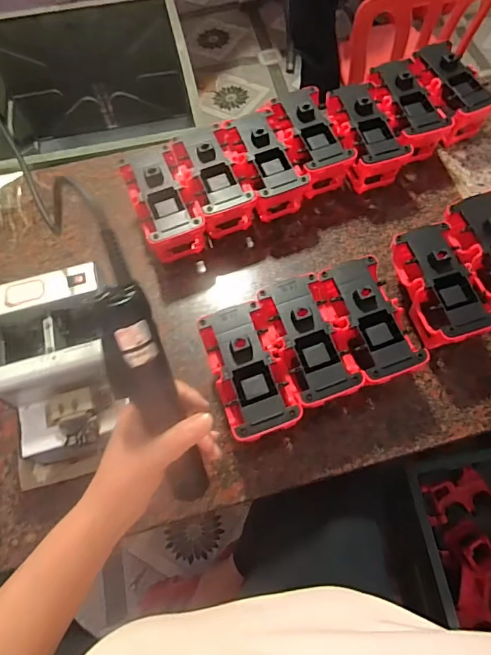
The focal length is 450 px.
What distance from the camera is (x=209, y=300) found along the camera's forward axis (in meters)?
0.657

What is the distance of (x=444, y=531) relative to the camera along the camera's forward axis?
102.8 centimetres

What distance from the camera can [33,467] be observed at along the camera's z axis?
0.558 metres

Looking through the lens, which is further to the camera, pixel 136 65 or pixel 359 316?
pixel 136 65

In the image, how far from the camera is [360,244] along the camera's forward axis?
0.679m

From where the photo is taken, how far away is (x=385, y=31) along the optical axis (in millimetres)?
1149

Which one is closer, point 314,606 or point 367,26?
point 314,606

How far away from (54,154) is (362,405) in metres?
0.661

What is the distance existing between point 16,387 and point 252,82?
5.952 ft

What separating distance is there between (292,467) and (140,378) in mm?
293

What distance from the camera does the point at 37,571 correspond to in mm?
339

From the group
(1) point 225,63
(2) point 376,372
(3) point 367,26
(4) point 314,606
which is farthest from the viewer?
(1) point 225,63

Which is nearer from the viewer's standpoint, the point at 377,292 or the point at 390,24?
the point at 377,292

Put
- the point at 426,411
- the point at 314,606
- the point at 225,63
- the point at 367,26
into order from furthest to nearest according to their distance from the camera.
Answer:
1. the point at 225,63
2. the point at 367,26
3. the point at 426,411
4. the point at 314,606

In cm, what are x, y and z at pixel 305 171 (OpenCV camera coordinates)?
(8.6, -22.2, 63.1)

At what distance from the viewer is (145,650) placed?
0.284 metres

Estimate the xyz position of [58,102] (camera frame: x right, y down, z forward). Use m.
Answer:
(-0.484, -0.588, 1.177)

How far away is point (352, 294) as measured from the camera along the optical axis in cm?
54.6

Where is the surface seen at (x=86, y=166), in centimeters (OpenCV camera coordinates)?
(-26.8, -27.4, 76.6)

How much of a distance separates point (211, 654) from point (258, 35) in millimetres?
2317

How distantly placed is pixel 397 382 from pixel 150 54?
3.309ft

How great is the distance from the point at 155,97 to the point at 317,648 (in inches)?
49.83

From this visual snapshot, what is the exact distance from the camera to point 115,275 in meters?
0.691
